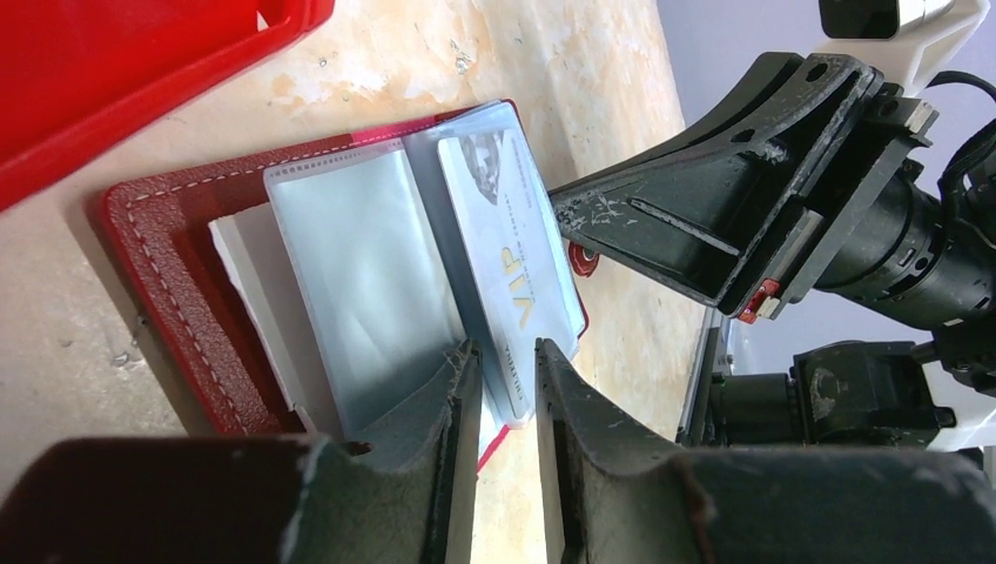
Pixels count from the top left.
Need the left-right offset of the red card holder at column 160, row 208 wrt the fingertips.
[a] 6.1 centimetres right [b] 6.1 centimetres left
[b]

